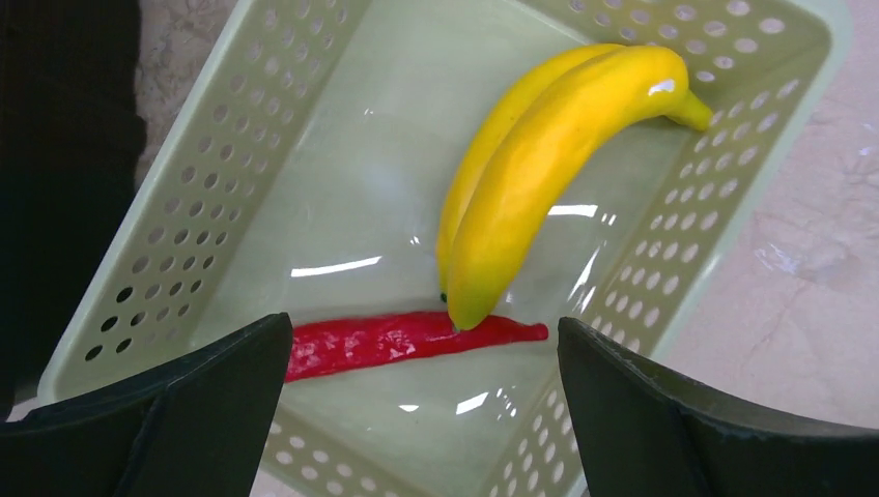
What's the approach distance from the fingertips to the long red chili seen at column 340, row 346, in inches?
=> 1.5 in in the pointing direction.
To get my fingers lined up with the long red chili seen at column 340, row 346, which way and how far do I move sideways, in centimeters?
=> Estimate: 4.7 cm left.
